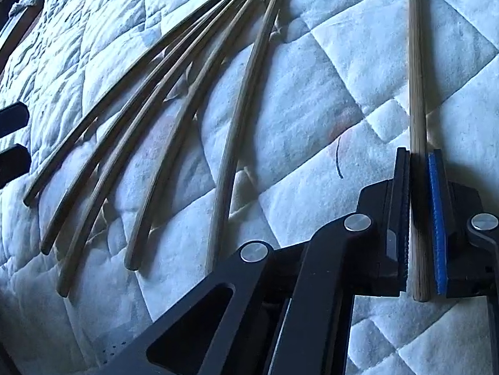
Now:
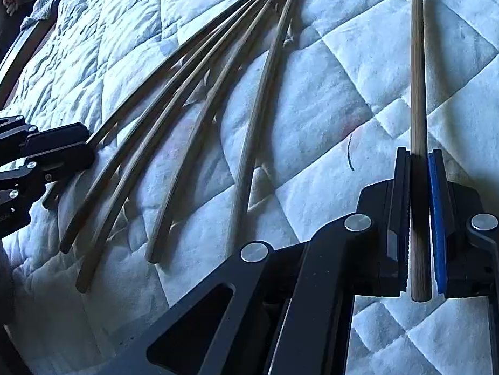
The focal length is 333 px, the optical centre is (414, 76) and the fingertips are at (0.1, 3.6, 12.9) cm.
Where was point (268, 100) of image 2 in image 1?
[252, 97]
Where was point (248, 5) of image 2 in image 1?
out of view
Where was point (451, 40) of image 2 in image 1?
[449, 37]
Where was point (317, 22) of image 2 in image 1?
[306, 14]
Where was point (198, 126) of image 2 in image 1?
[178, 124]
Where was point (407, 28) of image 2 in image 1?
[402, 23]
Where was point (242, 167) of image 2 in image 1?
[223, 170]
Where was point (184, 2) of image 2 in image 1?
out of view
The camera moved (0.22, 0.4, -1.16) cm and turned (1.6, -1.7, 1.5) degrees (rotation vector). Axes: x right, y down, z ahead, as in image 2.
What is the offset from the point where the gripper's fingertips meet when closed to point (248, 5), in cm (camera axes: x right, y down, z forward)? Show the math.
In image 1: out of view, so can't triangulate
Depth ~ 20.4 cm
Right of the camera ~ -11.3 cm
Down from the camera ~ -4.9 cm
Offset = (right, down, depth) - fingertips = (-11.3, -4.9, 20.4) - (0.1, 3.6, 12.9) = (-11.4, -8.5, 7.5) cm
Would closing now pinch that exact spot? no
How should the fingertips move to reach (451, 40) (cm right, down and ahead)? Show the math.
In image 1: (449, 37)
Lens distortion: small
With the camera's turn undone = (449, 37) rotated by (-1.6, 1.7, -1.5) degrees = (458, 45)
Disparity in x = 458 - 451 = 7 px, too small to triangulate
Depth ~ 18.5 cm
Right of the camera = (x - centre x) * depth / focal length = (451 - 414) * 18.5 / 333 = 2.1 cm
Down from the camera = (y - centre y) * depth / focal length = (40 - 76) * 18.5 / 333 = -2.0 cm
Offset = (right, down, depth) - fingertips = (2.1, -2.0, 18.5) - (0.1, 3.6, 12.9) = (2.0, -5.6, 5.6) cm
Would closing now pinch that exact spot? no
